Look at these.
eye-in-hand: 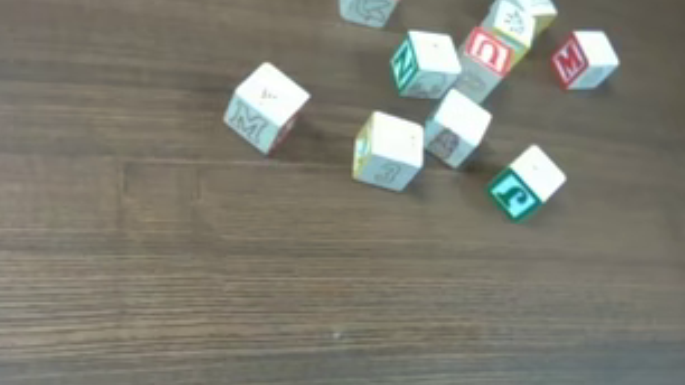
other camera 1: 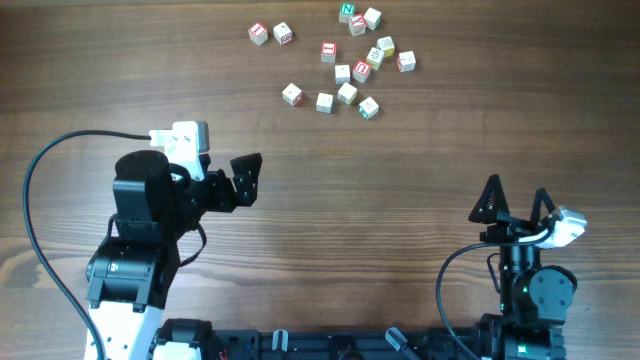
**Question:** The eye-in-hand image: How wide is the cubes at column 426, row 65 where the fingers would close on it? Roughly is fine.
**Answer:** 4 centimetres

